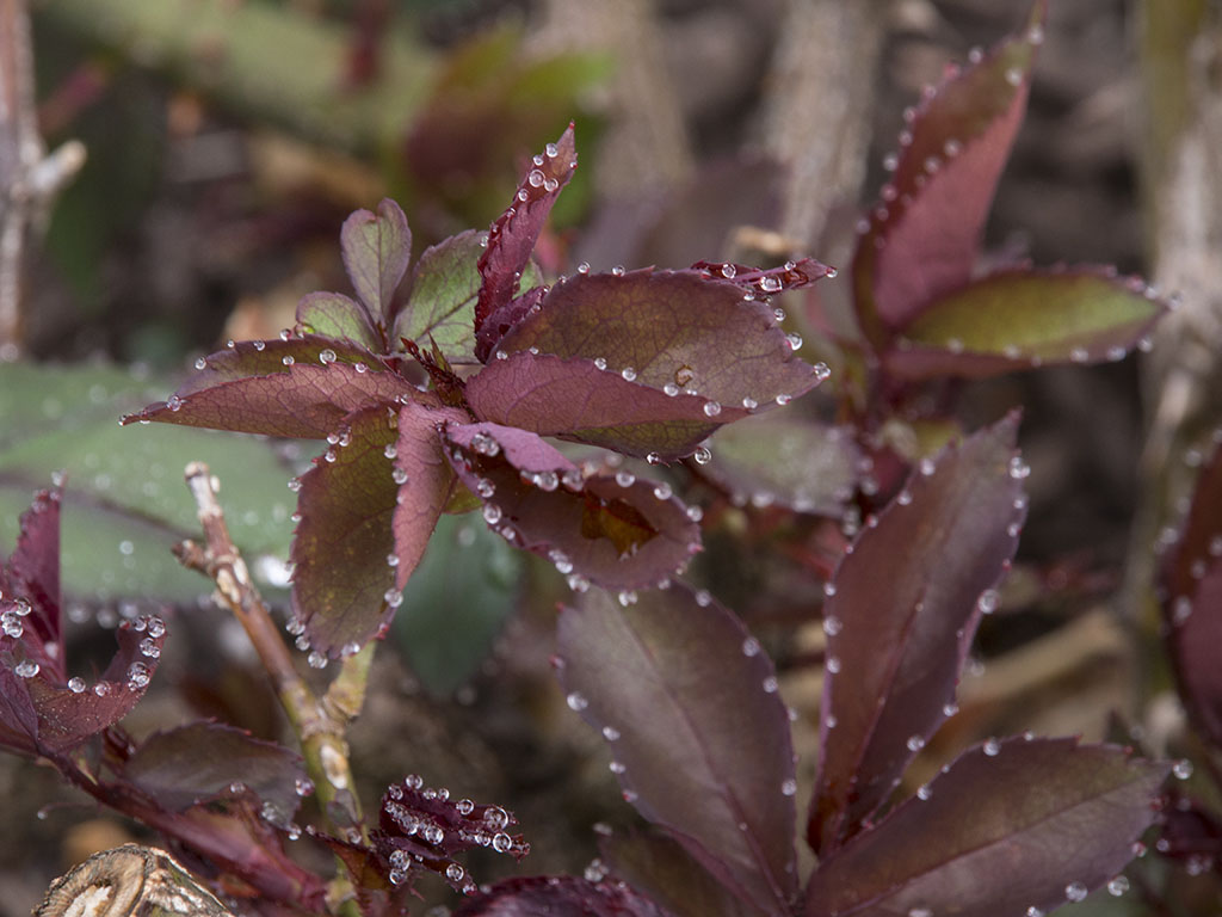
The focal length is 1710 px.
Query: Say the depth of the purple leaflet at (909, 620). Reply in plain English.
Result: Around 14.2 cm.
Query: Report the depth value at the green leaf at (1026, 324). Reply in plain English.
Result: Somewhere near 16.4 cm.
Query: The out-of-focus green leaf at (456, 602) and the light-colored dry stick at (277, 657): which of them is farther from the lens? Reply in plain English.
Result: It's the out-of-focus green leaf.
